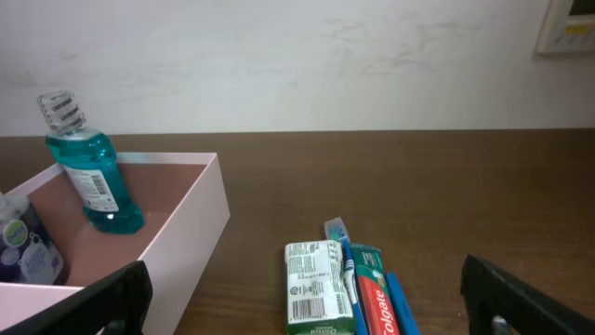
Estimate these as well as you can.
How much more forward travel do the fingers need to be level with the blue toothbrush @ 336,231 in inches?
8 inches.
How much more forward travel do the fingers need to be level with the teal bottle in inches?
9 inches.
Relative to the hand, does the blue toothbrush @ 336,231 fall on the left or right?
Right.
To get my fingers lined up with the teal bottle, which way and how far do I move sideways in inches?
Left by 9 inches.
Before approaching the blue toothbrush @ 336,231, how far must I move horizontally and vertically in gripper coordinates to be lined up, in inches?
Right by 2 inches / down by 5 inches.
